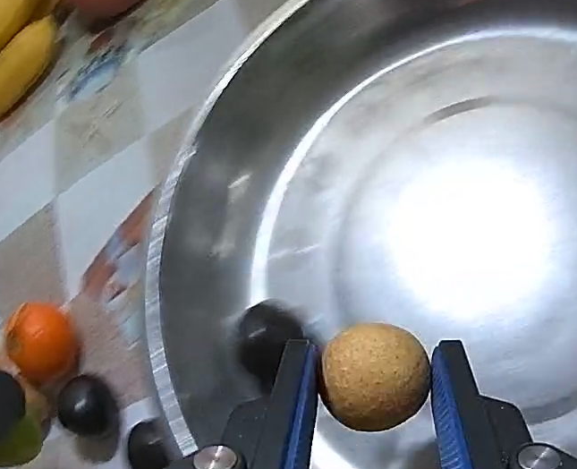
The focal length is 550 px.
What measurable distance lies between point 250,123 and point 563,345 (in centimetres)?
13.9

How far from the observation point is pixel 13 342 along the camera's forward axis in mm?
222

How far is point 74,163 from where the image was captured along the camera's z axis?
0.943ft

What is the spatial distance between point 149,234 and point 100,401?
0.238 feet

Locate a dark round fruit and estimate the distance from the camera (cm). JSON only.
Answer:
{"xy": [266, 331], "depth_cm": 17.4}

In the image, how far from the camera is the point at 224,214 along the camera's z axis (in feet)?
0.681

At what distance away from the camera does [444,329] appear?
16.8 cm

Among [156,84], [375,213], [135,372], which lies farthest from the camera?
[156,84]

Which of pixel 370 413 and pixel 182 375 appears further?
pixel 182 375

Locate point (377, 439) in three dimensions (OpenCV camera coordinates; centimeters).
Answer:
(2.7, 6.6, 16.6)

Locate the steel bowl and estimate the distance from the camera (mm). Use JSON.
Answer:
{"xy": [192, 174], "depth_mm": 203}

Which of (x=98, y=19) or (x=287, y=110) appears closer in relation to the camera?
(x=287, y=110)

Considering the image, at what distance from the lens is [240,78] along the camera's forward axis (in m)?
0.205

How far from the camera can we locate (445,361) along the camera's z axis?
10.5 cm

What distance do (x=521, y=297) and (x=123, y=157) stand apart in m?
0.200

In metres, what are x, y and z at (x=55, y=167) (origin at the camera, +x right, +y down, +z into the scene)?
(-0.135, -0.037, 0.295)

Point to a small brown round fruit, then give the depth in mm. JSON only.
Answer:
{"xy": [376, 378], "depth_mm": 112}

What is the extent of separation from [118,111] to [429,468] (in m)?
0.233

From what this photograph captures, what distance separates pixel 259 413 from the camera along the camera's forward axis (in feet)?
0.313

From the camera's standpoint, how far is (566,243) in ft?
0.517
